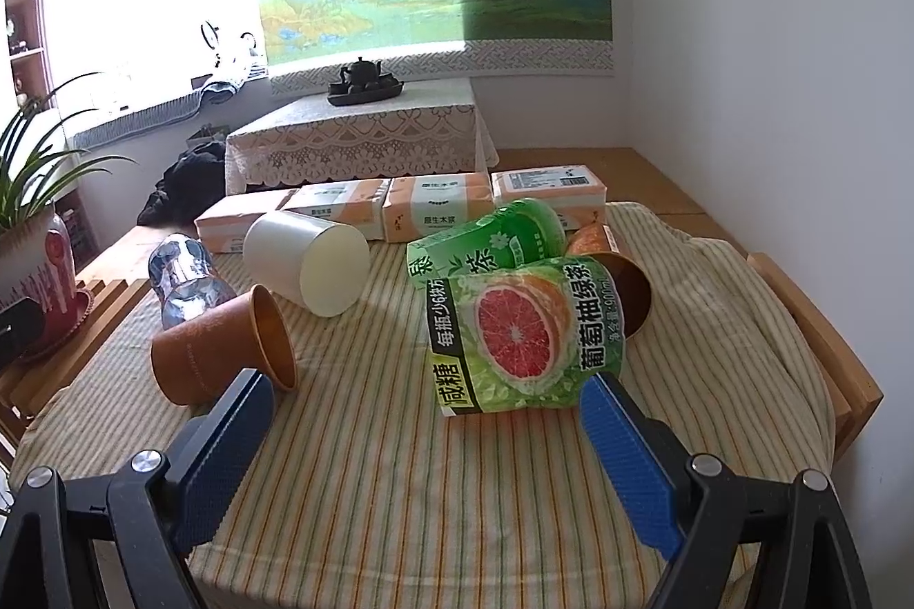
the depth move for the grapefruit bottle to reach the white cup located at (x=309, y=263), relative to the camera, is farther
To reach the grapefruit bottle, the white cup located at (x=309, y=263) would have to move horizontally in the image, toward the right.
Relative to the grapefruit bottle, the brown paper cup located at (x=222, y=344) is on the left in the image.
